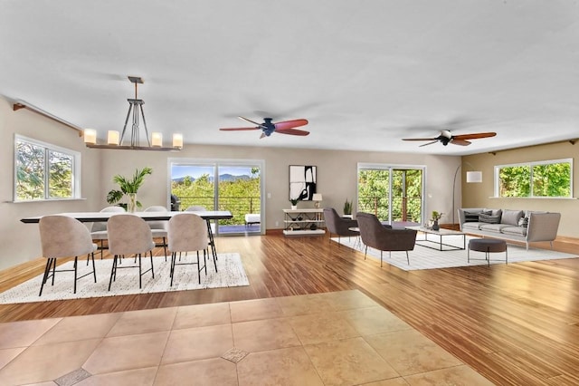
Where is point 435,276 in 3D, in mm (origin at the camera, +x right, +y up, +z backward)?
(2102, -1204, -4172)

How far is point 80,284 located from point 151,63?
9.65ft

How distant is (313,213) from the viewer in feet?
29.3

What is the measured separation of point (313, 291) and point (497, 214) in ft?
20.5

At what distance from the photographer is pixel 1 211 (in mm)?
4230

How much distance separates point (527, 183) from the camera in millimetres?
8312

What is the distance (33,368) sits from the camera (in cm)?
199

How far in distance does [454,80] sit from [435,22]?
1.43 m

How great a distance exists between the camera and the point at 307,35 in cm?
250

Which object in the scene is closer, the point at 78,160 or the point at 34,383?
the point at 34,383

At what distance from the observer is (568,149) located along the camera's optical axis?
23.9 feet

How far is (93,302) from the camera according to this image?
322 centimetres

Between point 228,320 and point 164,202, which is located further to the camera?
point 164,202

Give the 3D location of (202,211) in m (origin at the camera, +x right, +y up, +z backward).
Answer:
(-1.49, -0.32, -4.96)

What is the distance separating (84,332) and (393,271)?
3.87 m

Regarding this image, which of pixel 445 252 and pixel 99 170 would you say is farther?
pixel 99 170

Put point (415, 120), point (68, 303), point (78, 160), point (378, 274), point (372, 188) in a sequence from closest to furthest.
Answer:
point (68, 303), point (378, 274), point (415, 120), point (78, 160), point (372, 188)

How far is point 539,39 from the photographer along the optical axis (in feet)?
8.22

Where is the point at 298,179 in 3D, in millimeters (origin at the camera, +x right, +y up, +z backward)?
(261, 398, -8797)

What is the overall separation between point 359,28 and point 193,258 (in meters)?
4.42

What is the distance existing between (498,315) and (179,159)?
748 cm

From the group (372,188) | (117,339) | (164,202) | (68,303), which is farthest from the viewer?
(372,188)

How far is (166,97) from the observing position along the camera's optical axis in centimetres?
409
